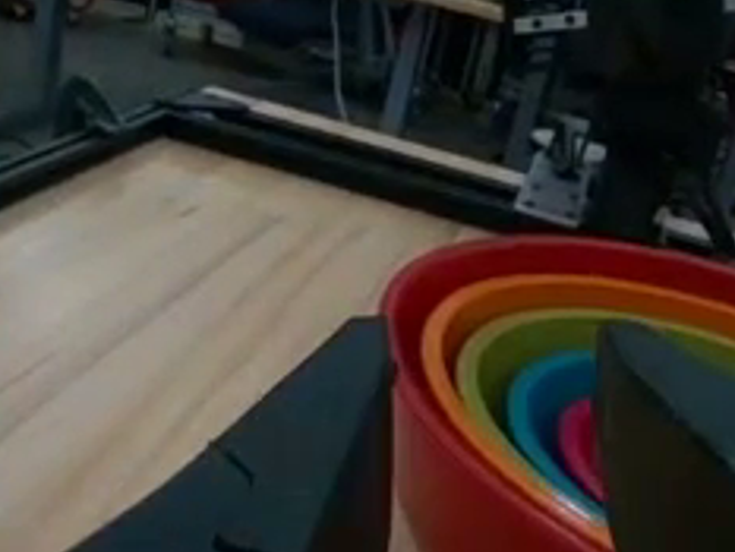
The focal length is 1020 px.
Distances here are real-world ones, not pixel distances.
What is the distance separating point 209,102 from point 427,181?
200 millimetres

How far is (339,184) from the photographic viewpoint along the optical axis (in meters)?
0.793

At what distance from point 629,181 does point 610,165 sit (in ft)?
0.059

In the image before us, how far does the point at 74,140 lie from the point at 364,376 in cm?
67.1

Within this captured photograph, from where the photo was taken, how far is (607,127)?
72.3cm

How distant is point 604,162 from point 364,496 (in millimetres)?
700

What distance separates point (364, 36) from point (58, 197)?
3009 millimetres

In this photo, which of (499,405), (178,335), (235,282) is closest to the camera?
(499,405)

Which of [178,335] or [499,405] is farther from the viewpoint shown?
[178,335]

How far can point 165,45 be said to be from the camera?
4429mm

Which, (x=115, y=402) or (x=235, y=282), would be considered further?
(x=235, y=282)

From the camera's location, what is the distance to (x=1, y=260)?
560mm

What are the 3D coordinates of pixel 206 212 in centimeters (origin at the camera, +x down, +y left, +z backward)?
(-4.3, 10.6, -68.3)

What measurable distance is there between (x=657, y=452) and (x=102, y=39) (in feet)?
14.808

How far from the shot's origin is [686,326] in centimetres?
43.1

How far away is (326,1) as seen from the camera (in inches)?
139.06

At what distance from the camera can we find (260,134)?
2.733 ft

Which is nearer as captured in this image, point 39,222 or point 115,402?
point 115,402

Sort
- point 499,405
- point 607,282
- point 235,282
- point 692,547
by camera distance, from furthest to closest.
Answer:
point 235,282
point 607,282
point 499,405
point 692,547

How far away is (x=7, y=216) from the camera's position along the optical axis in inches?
24.14

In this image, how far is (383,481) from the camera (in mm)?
93

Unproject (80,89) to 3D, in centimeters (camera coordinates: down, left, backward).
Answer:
(-65.1, 99.7, -357.0)

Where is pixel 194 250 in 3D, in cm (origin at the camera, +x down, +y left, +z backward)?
(-1.6, 10.4, -62.5)
